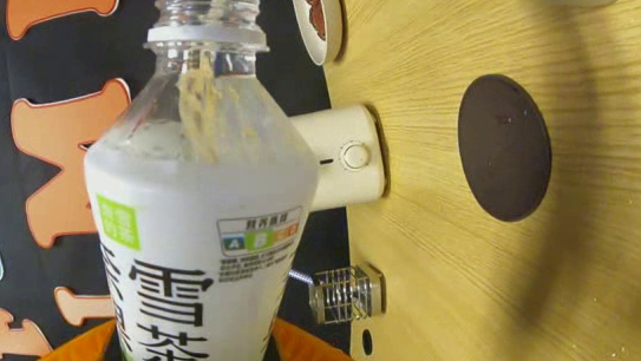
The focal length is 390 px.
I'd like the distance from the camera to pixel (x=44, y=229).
Roughly 649mm.
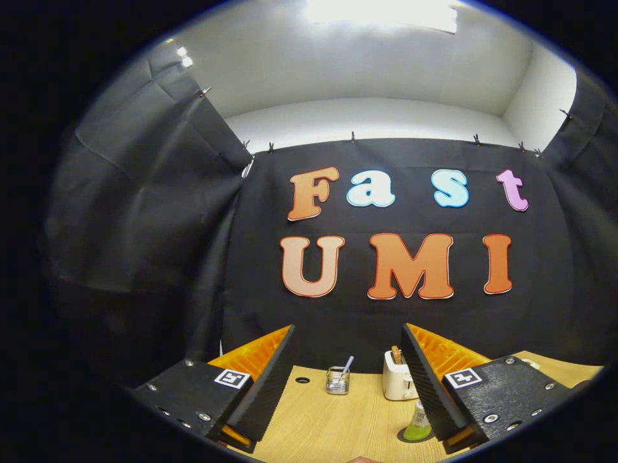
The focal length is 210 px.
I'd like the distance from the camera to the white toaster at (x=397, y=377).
Roughly 389mm.
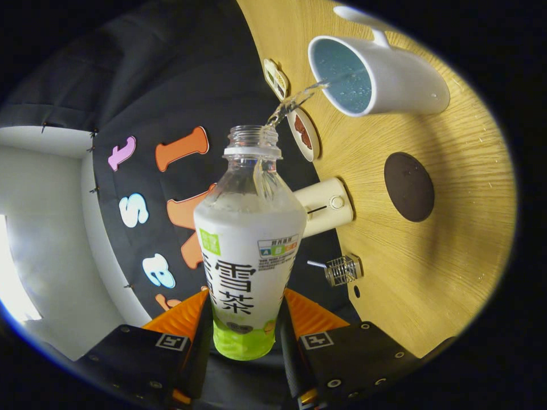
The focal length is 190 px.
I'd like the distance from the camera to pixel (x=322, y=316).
Roughly 93mm.
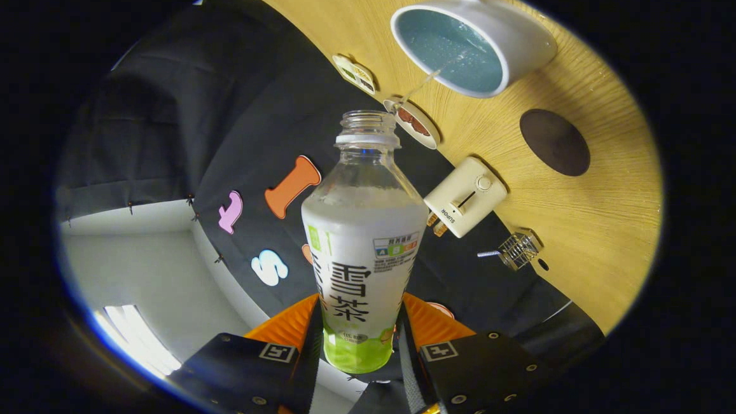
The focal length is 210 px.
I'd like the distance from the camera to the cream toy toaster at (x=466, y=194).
Roughly 384mm.
